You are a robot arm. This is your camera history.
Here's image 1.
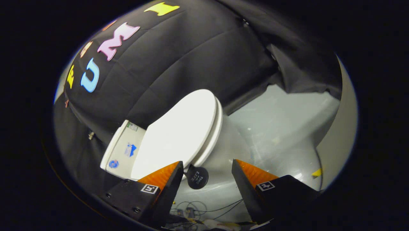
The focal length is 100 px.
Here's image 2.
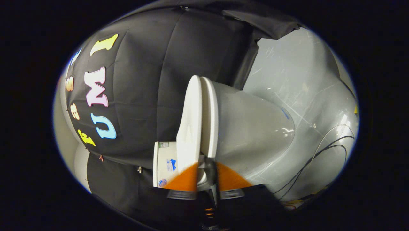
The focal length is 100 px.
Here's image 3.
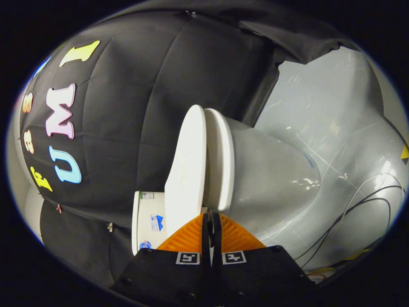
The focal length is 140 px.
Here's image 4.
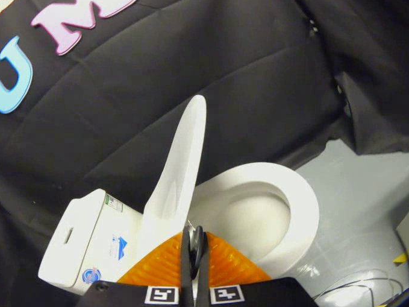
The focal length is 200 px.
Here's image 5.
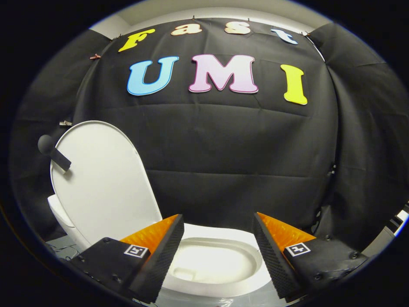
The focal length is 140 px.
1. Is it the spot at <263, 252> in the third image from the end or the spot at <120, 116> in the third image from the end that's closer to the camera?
the spot at <263, 252> in the third image from the end
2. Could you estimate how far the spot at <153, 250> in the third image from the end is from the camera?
about 6.6cm
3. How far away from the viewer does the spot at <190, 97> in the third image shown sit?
about 62.4cm
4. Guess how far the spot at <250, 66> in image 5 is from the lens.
about 63.6cm
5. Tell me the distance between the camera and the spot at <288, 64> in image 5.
about 60.5cm
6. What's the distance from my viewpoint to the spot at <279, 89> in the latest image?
about 63.6cm
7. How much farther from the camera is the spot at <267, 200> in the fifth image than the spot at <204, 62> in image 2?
12.3cm
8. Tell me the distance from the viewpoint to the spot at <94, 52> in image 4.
about 51.5cm
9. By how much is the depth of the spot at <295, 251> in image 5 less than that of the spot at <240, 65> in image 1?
56.0cm
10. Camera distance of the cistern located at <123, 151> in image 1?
about 35.8cm
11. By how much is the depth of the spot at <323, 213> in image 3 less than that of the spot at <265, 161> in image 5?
42.2cm
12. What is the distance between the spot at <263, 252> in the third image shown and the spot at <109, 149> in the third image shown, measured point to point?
about 83.8cm
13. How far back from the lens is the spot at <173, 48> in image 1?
about 46.5cm
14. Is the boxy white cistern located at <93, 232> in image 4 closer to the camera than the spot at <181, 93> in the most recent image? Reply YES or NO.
YES
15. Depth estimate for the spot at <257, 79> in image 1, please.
about 70.5cm
